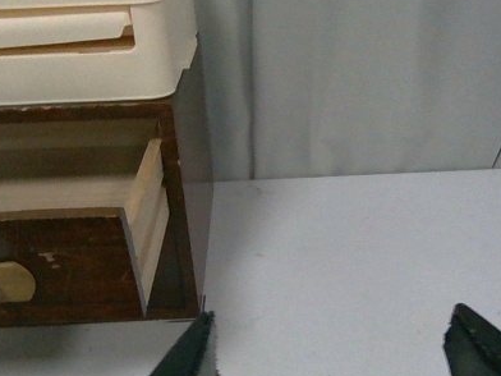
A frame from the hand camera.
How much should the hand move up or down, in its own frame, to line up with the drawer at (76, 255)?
You'd move 3.6 inches down.
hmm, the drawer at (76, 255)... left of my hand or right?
Should be left.
